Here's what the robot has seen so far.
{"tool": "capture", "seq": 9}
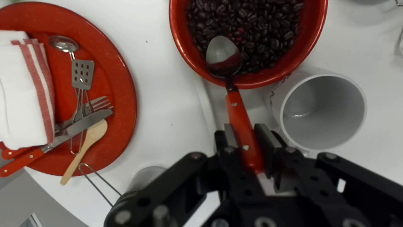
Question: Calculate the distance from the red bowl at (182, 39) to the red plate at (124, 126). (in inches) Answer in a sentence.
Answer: The red bowl at (182, 39) and the red plate at (124, 126) are 6.3 inches apart.

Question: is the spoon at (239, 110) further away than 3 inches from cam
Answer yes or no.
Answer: Yes

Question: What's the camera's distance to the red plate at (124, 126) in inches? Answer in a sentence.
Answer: As far as I can tell, the red plate at (124, 126) is 13.4 inches from the camera.

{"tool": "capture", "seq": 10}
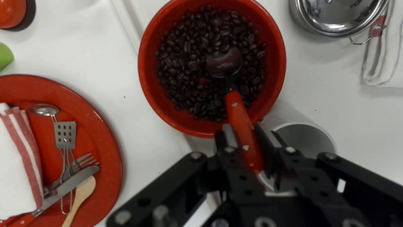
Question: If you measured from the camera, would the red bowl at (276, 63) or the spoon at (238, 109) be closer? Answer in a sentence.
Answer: Of the spoon at (238, 109) and the red bowl at (276, 63), the one nearer the lens is the spoon.

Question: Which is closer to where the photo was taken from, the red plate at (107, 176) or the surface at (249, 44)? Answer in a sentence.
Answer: In the comparison between the red plate at (107, 176) and the surface at (249, 44), the closer to the camera is the surface at (249, 44).

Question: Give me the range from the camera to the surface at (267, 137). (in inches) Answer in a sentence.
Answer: From where the picture was taken, the surface at (267, 137) is about 5.8 inches away.

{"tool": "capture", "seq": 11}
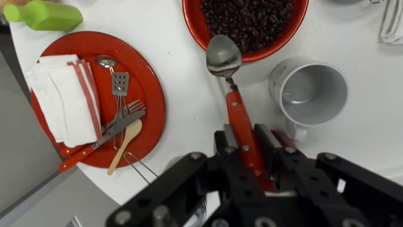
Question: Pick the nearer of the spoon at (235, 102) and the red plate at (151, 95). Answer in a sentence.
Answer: Of the spoon at (235, 102) and the red plate at (151, 95), the camera is closer to the spoon.

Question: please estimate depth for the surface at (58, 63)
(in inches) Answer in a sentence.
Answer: The picture puts the surface at (58, 63) at a depth of 15.6 inches.

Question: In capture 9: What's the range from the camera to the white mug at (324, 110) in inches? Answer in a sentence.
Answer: The white mug at (324, 110) lies at roughly 11.4 inches from the camera.

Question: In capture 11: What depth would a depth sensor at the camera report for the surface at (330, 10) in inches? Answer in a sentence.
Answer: Along the camera's viewing axis, the surface at (330, 10) is 13.3 inches out.

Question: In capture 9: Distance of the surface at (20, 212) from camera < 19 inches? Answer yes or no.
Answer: No

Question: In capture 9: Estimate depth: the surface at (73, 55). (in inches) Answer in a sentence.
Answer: Seen from the camera, the surface at (73, 55) lies at a depth of 12.9 inches.

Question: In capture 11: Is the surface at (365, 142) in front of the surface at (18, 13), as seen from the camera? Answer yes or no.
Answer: No

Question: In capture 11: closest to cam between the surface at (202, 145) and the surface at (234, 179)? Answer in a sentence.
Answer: Of the surface at (202, 145) and the surface at (234, 179), the one in front from the camera's view is the surface at (234, 179).

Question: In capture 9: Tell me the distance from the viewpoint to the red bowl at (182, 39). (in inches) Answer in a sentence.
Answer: Looking through the camera, the red bowl at (182, 39) is about 10.2 inches away.

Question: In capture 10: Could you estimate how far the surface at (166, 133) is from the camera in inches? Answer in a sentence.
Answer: The surface at (166, 133) sits 13.3 inches from the camera.

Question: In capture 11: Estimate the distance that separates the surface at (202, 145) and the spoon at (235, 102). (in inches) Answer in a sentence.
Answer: The direct distance between the surface at (202, 145) and the spoon at (235, 102) works out to 10.1 inches.

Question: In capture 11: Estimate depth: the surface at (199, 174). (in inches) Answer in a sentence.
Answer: The camera's distance to the surface at (199, 174) comes out to 4.5 inches.

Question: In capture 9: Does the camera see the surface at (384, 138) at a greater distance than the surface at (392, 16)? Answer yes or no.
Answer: Yes

